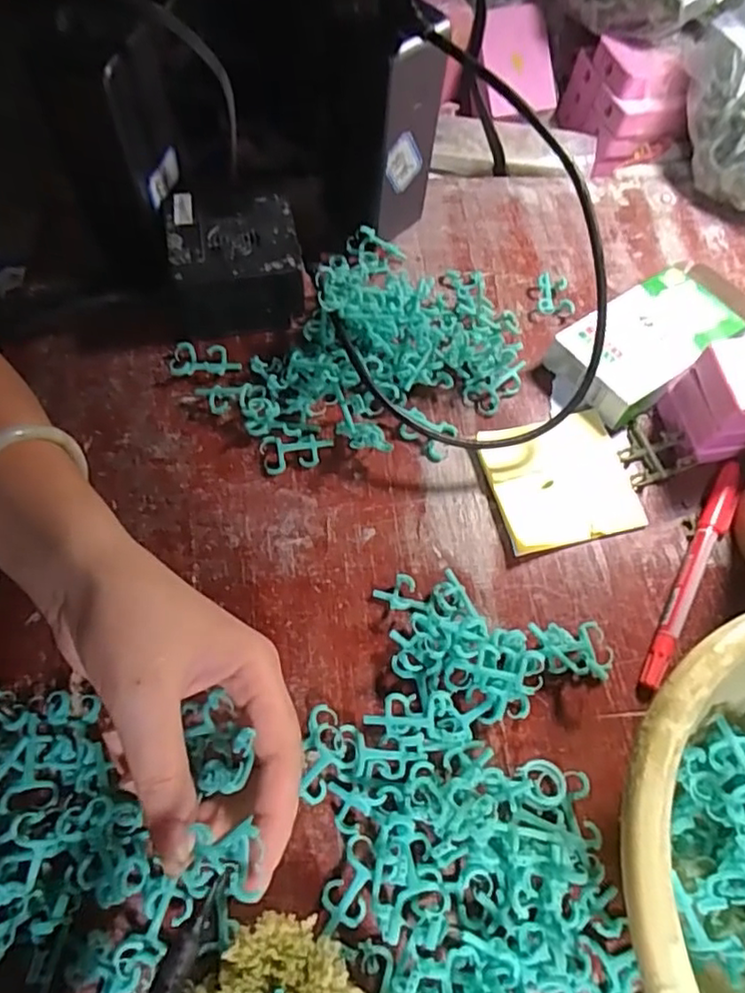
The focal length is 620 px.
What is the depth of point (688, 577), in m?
0.322
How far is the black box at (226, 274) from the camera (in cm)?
38.9
